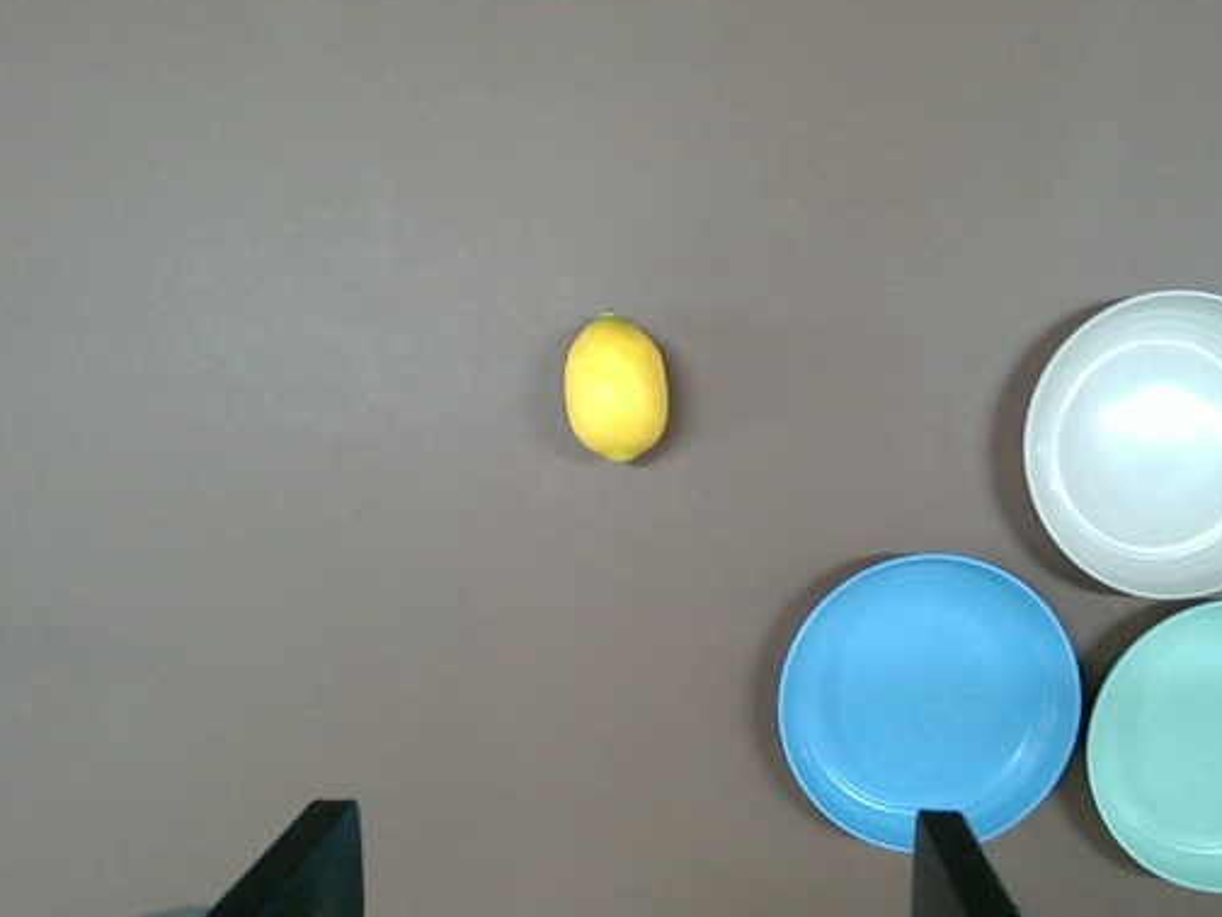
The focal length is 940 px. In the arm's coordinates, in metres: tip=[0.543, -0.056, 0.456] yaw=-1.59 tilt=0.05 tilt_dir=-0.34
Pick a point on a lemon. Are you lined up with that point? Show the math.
Lemon: at (619, 386)
Spot straight below the gripper: (673, 569)
Gap right in the picture ≈ -0.027 m
Gap up in the picture ≈ 0.114 m
Picture right, in the arm's axes = (cos(yaw), sin(yaw)) = (cos(-1.59), sin(-1.59)) = (-0.019, -1.000)
Picture up, in the arm's axes = (-sin(yaw), cos(yaw)) = (1.000, -0.019)
Move = gap right · picture right + gap up · picture up = -0.027 · (-0.019, -1.000) + 0.114 · (1.000, -0.019) = (0.115, 0.025) m
Goal = tip + move = (0.543, -0.056) + (0.115, 0.025) = (0.658, -0.031) m
Length of the move = √(0.115² + 0.025²) = 0.118 m
Lined up (within 0.02 m)? 0.118 ≥ 0.02, so no
